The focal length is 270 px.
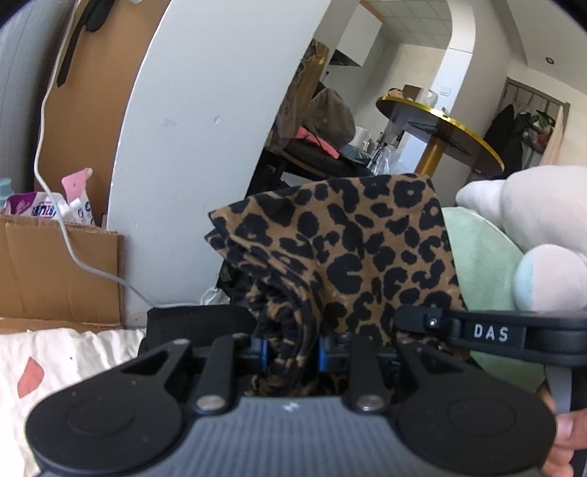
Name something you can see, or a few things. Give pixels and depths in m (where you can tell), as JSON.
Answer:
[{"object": "white cable", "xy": [68, 246]}, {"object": "leopard-print garment", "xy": [352, 253], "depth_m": 0.181}, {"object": "white pillar", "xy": [205, 110], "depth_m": 0.339}, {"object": "cardboard box", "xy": [55, 272]}]

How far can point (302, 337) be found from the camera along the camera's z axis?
0.12m

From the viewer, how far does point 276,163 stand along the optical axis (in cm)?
57.9

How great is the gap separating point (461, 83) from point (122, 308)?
7.208 feet

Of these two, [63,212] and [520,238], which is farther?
[63,212]

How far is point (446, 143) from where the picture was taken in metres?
0.83

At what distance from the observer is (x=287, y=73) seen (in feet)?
1.19

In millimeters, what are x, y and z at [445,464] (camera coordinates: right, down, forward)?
(29, 39, 34)

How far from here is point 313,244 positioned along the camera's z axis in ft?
0.59

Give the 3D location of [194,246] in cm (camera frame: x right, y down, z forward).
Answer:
(-17.4, -2.3, 46.5)

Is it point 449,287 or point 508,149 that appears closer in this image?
point 449,287

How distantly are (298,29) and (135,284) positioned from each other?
0.52 metres

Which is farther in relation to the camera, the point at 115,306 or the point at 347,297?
the point at 115,306

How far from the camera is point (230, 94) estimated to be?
0.34 m

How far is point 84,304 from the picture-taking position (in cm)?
38.9

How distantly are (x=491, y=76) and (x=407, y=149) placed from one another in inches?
43.65

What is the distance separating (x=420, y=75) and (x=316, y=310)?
3.25 metres

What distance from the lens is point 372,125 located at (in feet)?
9.13
